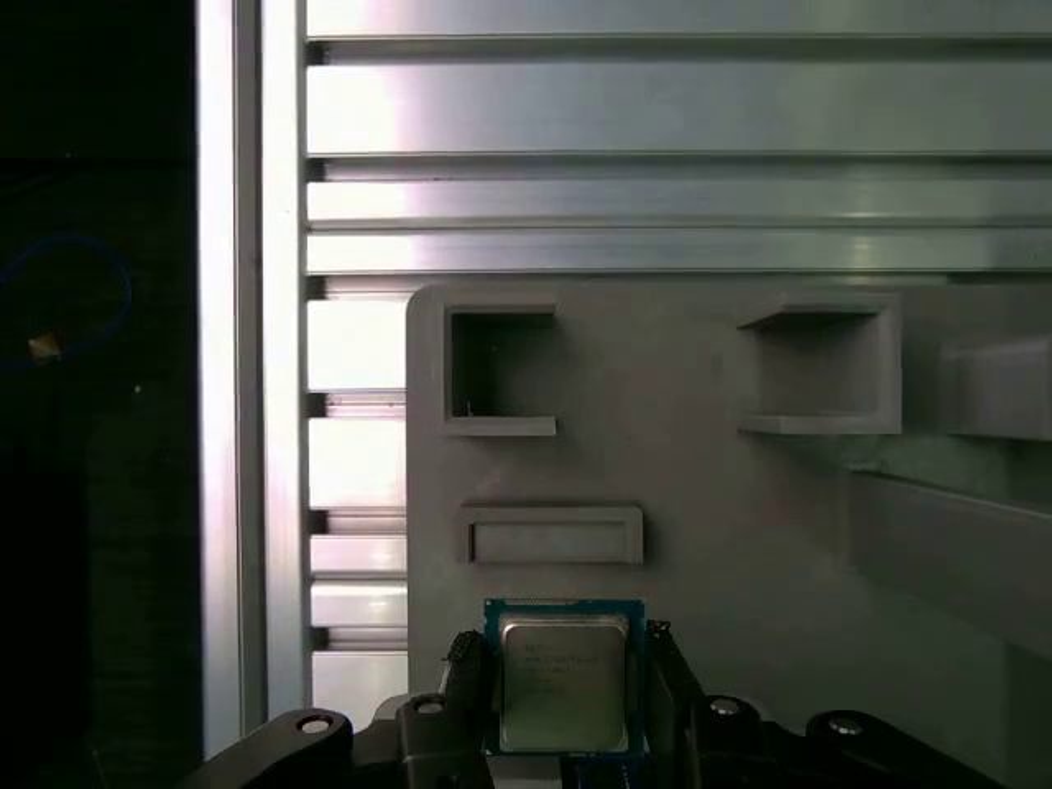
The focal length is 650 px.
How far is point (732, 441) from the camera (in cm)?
21.4
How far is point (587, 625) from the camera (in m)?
0.14
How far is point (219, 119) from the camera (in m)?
0.22
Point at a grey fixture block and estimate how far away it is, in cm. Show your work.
Pixel: (502, 535)
Opposite edges: (464, 534), (643, 534)
Size in the image = 643 − 464 = 179 px
True size ≈ 5.6 cm
Distance = focal length × true size ÷ size in the image = 650 × 5.6 ÷ 179 = 20.3 cm
